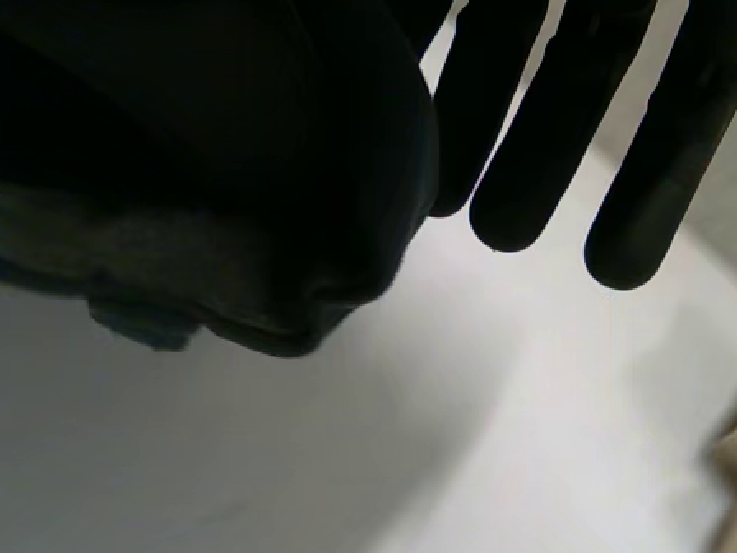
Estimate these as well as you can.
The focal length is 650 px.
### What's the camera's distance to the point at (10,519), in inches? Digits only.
5.0

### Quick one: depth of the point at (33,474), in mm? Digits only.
136

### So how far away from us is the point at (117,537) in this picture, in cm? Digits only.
13.6

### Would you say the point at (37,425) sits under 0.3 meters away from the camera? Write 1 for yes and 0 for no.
1

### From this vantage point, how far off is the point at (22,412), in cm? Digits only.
14.3

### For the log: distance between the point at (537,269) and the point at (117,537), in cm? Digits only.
24.4

